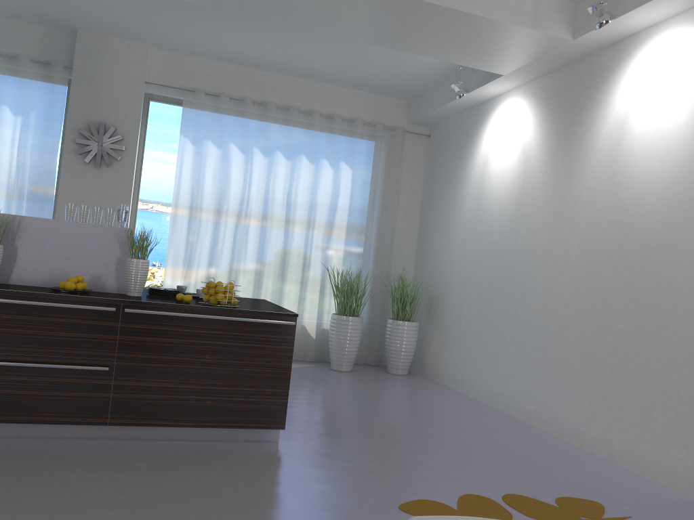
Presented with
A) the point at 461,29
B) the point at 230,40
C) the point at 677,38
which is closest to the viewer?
the point at 677,38

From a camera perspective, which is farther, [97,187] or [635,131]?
[97,187]

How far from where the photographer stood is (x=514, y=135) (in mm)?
6030

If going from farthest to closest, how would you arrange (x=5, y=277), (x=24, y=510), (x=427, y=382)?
1. (x=427, y=382)
2. (x=5, y=277)
3. (x=24, y=510)

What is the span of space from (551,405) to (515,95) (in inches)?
121

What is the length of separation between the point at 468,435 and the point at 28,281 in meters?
3.34

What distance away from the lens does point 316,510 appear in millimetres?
2899

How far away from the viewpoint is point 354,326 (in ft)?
22.9

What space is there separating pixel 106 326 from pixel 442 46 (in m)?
3.58

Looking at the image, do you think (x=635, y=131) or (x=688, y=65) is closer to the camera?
(x=688, y=65)

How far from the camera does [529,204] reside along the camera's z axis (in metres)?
5.65

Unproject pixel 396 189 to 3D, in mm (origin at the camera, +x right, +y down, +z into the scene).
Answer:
(647, -920, 7810)

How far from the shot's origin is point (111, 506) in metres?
2.71

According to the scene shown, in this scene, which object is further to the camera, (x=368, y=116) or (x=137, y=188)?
(x=368, y=116)

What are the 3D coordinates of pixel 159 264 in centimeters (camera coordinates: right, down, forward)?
(-223, 5, 714)

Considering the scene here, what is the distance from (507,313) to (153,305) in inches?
136

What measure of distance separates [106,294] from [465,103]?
4544 millimetres

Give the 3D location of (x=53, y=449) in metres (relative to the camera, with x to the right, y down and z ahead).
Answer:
(-1.64, 1.06, 3.35)

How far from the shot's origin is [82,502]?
2709mm

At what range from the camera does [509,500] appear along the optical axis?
3.33 metres

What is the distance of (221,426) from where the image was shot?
150 inches

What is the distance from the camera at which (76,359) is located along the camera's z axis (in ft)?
11.6

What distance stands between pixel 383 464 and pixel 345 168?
182 inches
